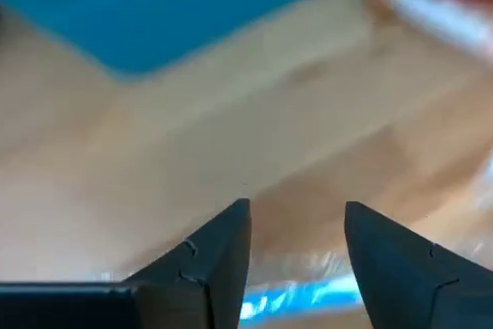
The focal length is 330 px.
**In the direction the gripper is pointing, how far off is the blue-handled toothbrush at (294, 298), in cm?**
Around 1.2 cm

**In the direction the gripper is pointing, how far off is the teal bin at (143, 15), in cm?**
Around 2.6 cm

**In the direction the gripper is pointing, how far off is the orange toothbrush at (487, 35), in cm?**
Around 7.8 cm

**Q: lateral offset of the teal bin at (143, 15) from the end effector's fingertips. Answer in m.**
Left: 0.053 m

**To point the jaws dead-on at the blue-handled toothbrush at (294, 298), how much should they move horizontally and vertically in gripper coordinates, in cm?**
Right: 0.2 cm, down: 4.6 cm

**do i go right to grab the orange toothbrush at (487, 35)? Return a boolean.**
True

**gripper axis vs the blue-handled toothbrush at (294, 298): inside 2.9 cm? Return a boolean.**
False

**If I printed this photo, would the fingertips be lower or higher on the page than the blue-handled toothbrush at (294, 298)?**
Higher

